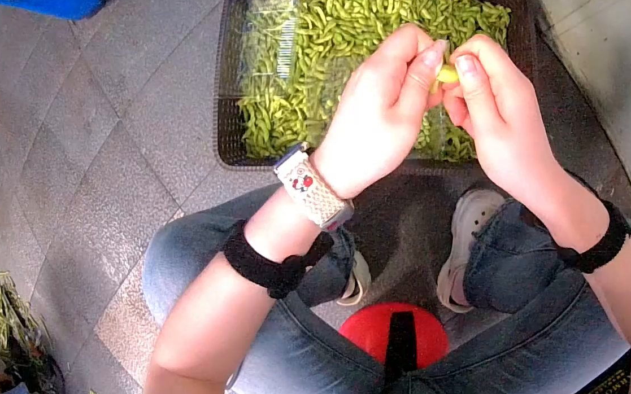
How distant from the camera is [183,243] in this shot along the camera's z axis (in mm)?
295

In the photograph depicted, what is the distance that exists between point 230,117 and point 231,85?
69 millimetres

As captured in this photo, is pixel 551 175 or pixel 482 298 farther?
pixel 482 298

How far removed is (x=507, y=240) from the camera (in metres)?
0.508

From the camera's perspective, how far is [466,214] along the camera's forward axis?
0.631 metres

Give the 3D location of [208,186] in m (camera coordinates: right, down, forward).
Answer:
(-0.252, -0.026, 0.787)

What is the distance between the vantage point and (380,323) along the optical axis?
69.7cm

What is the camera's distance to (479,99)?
0.187m

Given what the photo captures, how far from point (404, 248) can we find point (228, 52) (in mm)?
552

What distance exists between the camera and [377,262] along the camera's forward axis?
734 mm

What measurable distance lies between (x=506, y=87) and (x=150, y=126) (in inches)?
32.94

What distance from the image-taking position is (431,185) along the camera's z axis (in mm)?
682

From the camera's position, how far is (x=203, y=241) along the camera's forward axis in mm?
295

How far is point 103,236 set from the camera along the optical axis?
894 millimetres

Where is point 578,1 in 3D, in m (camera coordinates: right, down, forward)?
(0.457, -0.373, 0.421)

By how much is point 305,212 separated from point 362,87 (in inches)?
3.26

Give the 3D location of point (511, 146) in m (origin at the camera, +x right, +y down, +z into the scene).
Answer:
(0.116, -0.032, 0.183)

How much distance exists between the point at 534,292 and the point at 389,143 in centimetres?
30.3

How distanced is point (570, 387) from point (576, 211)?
0.956 feet
